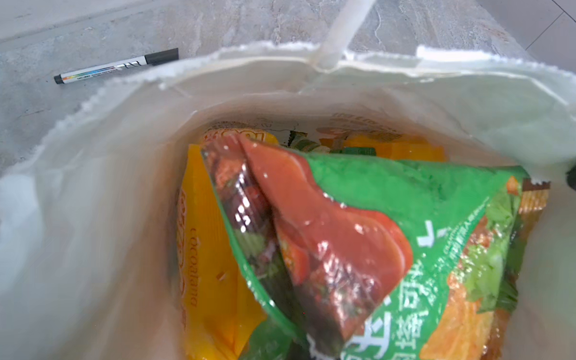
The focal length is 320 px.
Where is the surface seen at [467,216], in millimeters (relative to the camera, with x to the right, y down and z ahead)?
(61, 11, 108)

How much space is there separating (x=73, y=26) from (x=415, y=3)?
20.63 inches

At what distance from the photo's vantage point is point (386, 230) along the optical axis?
0.309ft

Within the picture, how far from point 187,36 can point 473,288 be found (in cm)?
45.0

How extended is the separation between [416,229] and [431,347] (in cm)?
3.6

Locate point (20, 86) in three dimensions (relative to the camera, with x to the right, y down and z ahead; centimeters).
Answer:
(-30.8, -10.4, 38.8)

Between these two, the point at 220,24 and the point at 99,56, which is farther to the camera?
the point at 220,24

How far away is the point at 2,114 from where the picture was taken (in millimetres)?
373

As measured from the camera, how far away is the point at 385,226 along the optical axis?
0.10m

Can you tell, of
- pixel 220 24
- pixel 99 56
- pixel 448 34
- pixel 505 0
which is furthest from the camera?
pixel 505 0

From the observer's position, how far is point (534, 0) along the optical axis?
1.825ft

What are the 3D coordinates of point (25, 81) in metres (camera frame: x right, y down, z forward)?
(-0.305, -0.110, 0.391)

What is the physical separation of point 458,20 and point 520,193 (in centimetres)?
54.1

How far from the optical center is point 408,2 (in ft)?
1.76

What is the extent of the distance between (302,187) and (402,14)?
0.54 metres

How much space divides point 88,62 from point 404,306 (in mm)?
456

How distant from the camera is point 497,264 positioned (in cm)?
11.5

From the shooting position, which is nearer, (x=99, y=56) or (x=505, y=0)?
(x=99, y=56)

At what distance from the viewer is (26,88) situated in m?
0.39

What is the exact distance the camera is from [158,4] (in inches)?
18.16

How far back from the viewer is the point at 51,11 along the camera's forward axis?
0.44 meters

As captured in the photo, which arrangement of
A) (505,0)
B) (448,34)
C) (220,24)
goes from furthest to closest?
(505,0) → (448,34) → (220,24)
